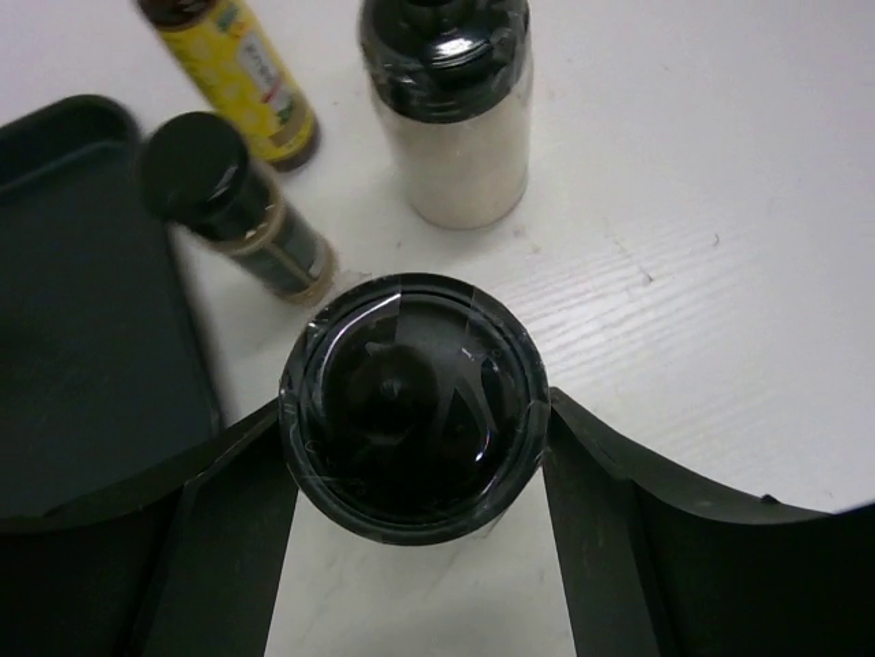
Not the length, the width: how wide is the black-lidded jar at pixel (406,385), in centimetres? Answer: Probably around 6.1 cm.
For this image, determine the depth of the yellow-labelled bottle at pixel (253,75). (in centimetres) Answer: Roughly 23.0 cm.
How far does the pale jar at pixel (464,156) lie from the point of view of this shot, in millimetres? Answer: Maybe 209 mm.
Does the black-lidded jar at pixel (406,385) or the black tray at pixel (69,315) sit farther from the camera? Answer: The farther one is the black tray.
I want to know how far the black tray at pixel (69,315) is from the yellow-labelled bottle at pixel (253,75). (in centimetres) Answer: Best guess: 16.9 cm.
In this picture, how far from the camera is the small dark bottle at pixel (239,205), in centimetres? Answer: It's 18.6 cm away.
